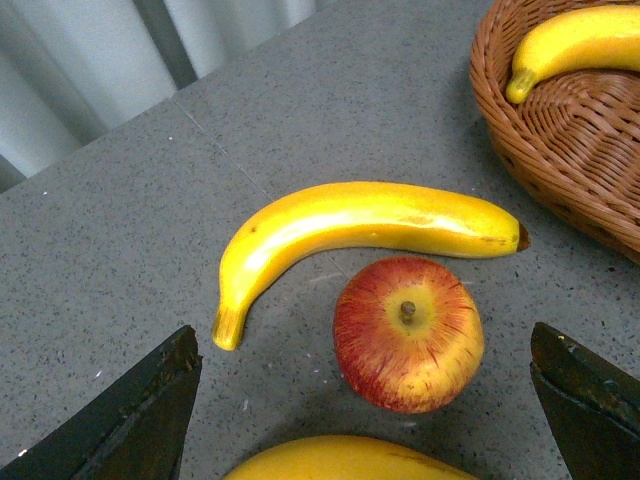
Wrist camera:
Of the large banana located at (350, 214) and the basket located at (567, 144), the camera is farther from the basket.
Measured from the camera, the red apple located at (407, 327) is 17cm away.
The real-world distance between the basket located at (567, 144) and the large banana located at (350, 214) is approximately 16cm.
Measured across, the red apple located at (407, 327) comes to 6cm.
